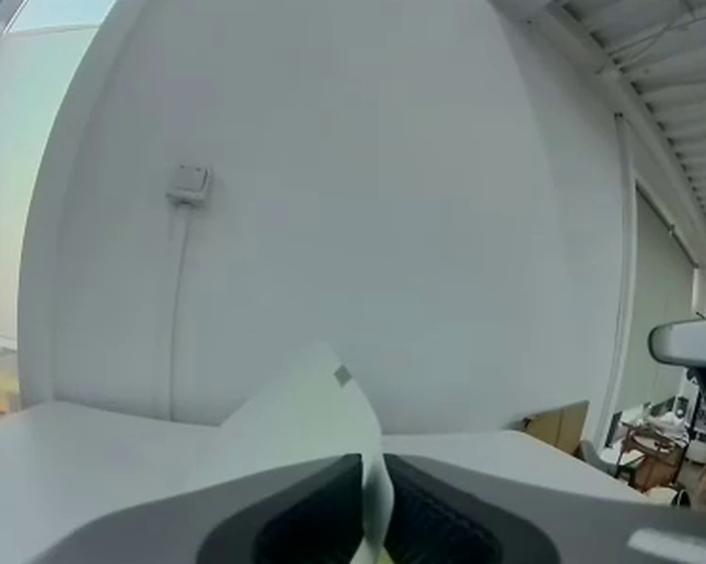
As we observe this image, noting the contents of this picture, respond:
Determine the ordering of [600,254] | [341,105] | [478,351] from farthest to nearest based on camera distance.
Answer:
[600,254]
[478,351]
[341,105]

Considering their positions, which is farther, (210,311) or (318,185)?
(318,185)

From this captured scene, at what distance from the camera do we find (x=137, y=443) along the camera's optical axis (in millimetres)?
398

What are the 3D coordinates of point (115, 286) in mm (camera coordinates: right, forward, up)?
(-498, 512, 2)

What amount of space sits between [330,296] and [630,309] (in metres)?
1.683

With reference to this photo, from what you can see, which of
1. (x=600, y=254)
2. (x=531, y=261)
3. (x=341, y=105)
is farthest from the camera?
(x=600, y=254)

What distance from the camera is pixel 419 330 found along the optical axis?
0.728m

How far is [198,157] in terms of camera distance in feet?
1.885

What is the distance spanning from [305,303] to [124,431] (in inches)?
17.87

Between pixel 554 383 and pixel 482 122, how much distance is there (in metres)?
1.007

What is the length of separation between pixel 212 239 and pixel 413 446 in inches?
24.67

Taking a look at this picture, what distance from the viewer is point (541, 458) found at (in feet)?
1.606

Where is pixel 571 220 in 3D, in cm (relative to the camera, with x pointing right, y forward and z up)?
(89.4, 99.6, 27.9)

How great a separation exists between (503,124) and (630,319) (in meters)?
1.310

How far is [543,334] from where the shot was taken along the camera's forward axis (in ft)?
2.969

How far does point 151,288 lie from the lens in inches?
21.19

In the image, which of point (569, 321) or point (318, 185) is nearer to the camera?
point (318, 185)

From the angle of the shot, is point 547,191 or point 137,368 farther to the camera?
point 547,191

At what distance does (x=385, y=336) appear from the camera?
69.4 centimetres

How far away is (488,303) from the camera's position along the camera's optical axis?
0.811m

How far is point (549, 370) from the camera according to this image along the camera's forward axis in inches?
36.24

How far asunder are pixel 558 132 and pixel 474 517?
1.446 metres

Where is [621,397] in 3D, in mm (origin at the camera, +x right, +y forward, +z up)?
(2048, 1546, -829)
